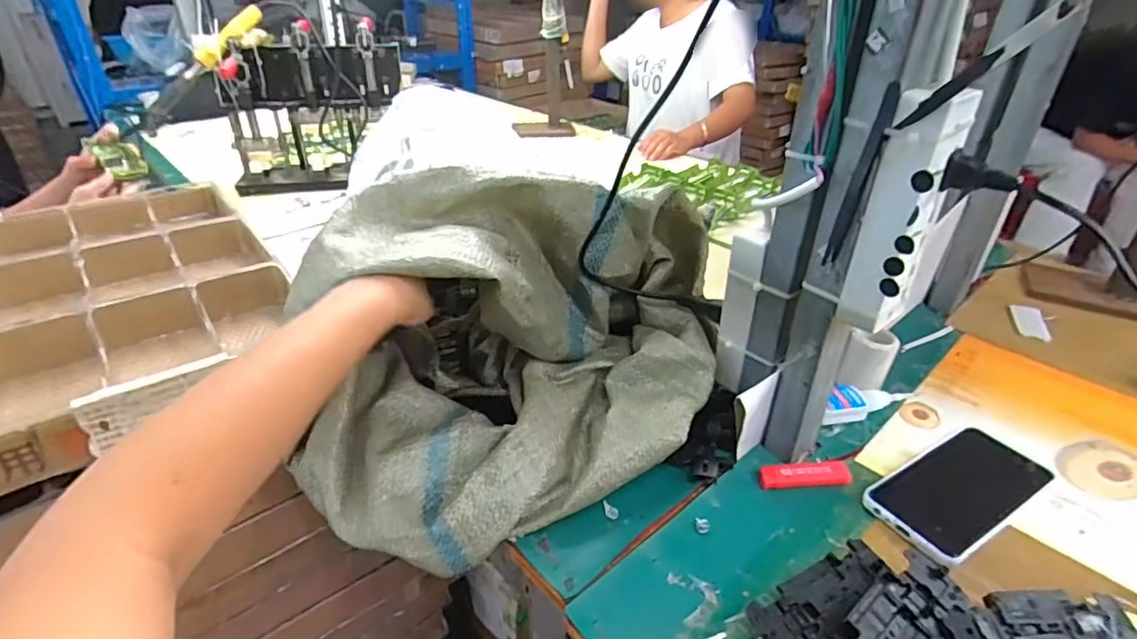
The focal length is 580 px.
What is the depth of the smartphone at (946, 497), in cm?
49.9
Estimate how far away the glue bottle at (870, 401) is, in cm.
58.2
